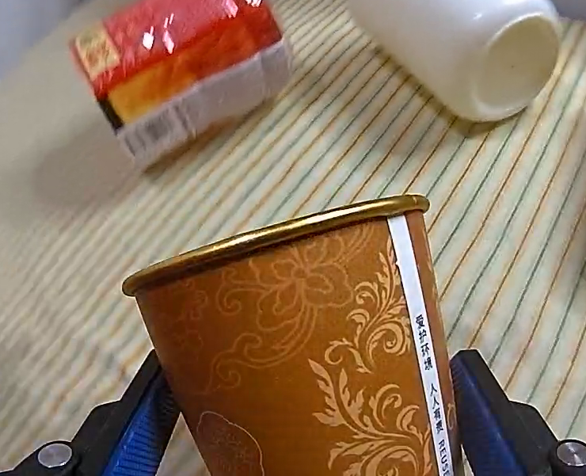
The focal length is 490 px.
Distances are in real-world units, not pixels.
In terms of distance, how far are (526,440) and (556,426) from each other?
0.267 ft

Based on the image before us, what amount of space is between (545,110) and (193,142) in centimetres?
18.6

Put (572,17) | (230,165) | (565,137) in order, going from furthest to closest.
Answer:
(572,17)
(230,165)
(565,137)

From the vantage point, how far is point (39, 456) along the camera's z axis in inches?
2.87

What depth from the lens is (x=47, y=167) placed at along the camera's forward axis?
0.933 ft

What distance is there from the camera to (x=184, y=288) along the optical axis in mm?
79

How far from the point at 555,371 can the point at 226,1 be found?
20.8 centimetres

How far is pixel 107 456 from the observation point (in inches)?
2.98

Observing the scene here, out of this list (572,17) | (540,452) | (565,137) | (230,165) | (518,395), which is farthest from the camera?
(572,17)

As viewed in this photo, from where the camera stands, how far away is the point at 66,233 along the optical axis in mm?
244

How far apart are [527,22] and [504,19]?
0.49 inches

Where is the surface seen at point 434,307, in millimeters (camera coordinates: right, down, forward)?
(26, 13, 88)

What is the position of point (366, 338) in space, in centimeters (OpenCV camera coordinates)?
(1.2, 1.6, 7.7)

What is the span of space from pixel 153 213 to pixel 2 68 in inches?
14.34

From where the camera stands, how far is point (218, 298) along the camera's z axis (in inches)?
3.00

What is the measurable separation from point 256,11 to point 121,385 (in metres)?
0.175

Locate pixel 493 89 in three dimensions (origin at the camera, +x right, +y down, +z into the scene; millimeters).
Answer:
(88, -66, 196)

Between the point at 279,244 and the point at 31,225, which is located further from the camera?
the point at 31,225

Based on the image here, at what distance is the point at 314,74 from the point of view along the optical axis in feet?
0.885

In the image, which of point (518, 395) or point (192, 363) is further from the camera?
point (518, 395)

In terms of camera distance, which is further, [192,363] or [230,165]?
[230,165]

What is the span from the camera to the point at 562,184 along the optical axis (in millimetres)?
189

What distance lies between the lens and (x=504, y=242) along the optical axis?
0.595 ft
